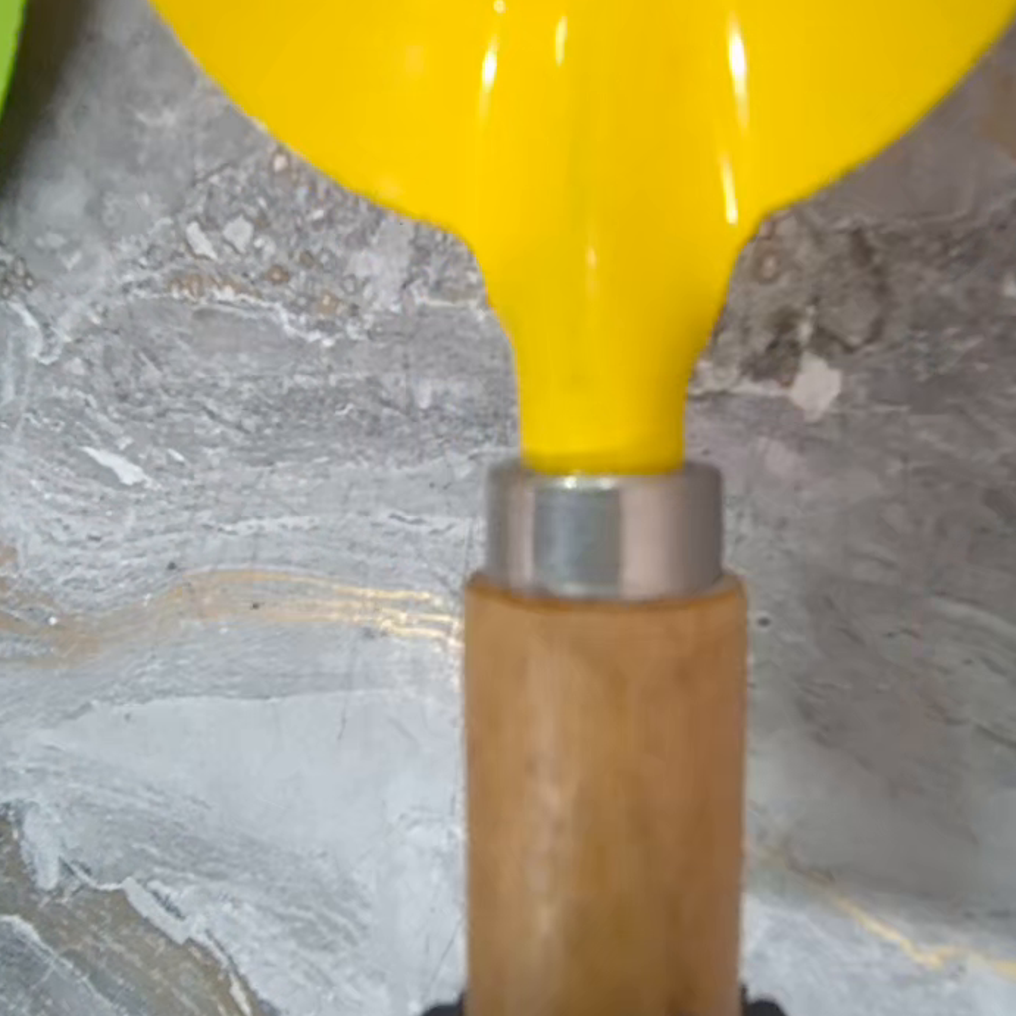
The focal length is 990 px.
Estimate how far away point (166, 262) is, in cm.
15.3
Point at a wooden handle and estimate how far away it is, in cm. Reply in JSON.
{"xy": [600, 684], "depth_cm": 6.6}
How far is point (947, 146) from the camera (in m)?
0.116
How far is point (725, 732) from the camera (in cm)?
6.9
